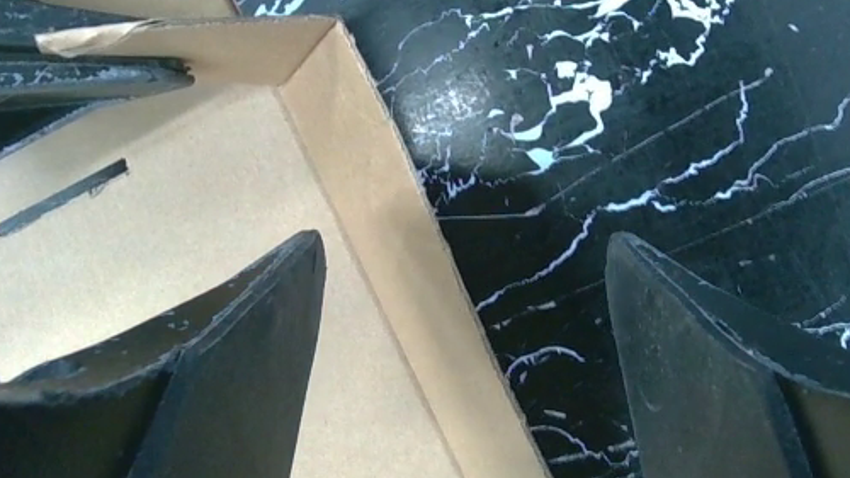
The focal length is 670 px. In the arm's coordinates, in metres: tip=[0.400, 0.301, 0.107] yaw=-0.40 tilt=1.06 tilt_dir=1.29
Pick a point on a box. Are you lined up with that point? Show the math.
Box: pixel (124, 254)
Going straight down, the gripper lands at: (520, 256)
Gap right in the image ≈ -0.118 m
Gap up in the image ≈ 0.000 m
Image right, in the arm's axes = (cos(yaw), sin(yaw)) = (cos(-0.40), sin(-0.40)) = (0.921, -0.389)
Image up, in the arm's axes = (-sin(yaw), cos(yaw)) = (0.389, 0.921)
Move = gap right * image right + gap up * image up = -0.118 * (0.921, -0.389) + 0.000 * (0.389, 0.921) = (-0.109, 0.046) m
Target = tip + move = (0.400, 0.301) + (-0.109, 0.046) = (0.291, 0.347) m
Distance to move = sqrt((-0.109)^2 + 0.046^2) = 0.118 m
Lined up (within 0.02 m)? 0.118 >= 0.02, so no
